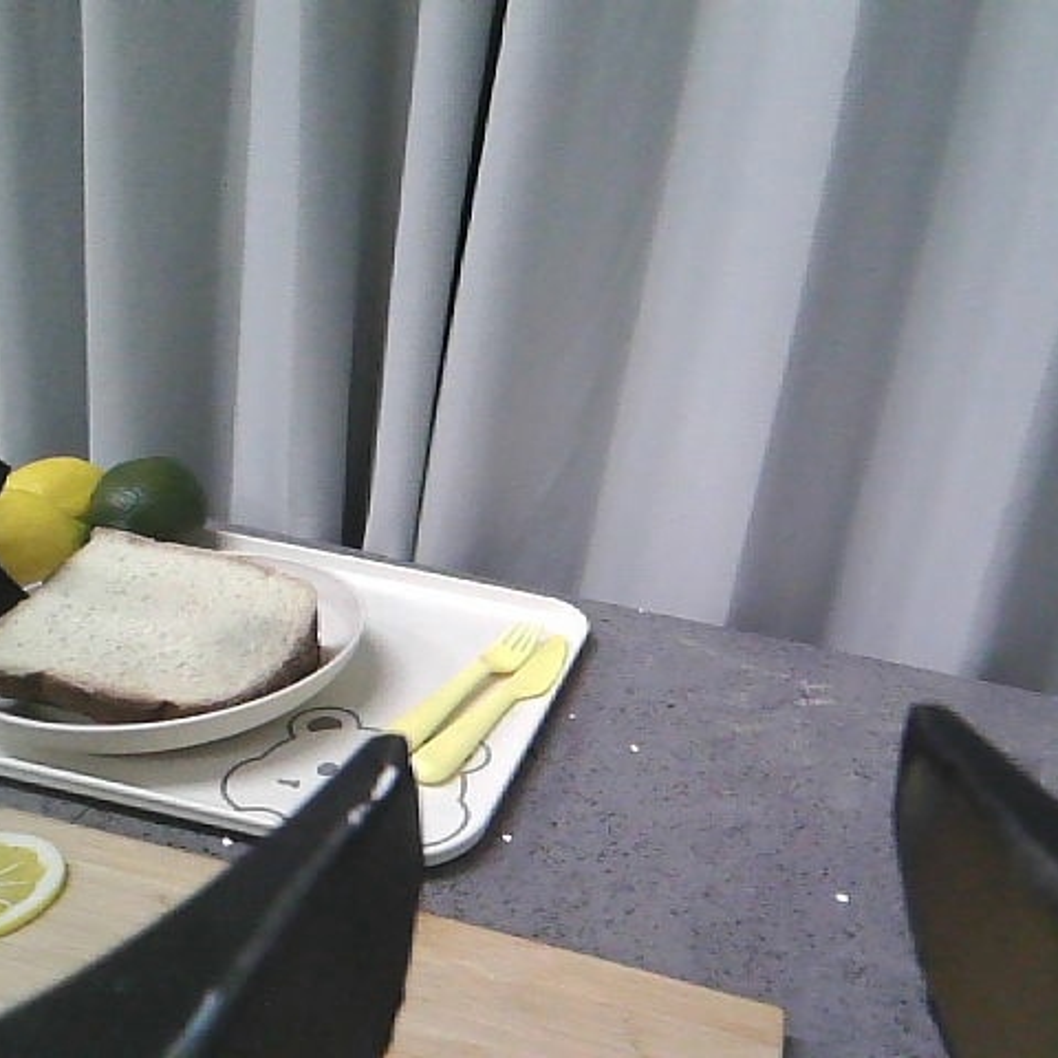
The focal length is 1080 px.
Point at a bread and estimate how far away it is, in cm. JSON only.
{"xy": [146, 629], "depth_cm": 52.1}
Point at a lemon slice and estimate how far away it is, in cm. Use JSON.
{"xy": [3, 876], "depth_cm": 40.3}
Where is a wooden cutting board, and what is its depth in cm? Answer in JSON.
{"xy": [492, 992], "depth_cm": 38.8}
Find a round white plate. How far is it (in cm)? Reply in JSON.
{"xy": [18, 721], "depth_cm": 47.9}
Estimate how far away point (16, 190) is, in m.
0.732
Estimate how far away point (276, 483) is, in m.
0.752
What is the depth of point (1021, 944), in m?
0.081
